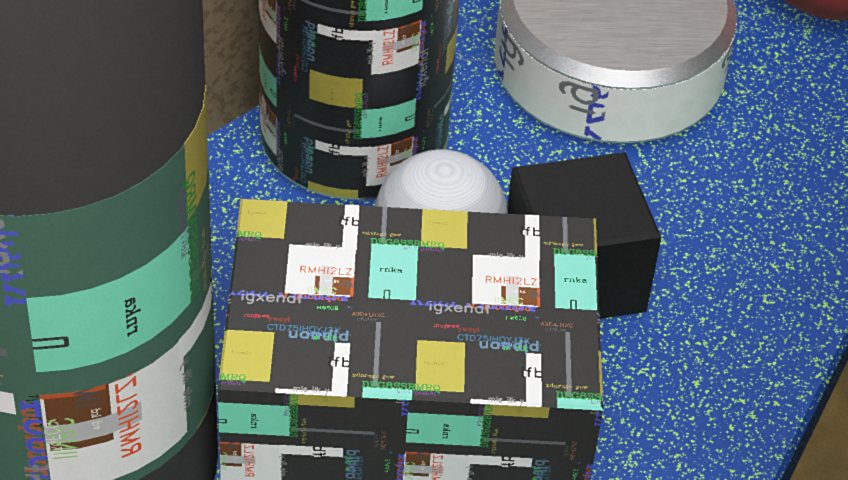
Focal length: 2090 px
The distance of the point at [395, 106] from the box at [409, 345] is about 11.5 cm.
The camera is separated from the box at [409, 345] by 59.5 cm.
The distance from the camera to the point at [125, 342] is 54.0 cm.
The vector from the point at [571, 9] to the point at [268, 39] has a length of 11.8 cm.
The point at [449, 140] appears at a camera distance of 74.0 cm.
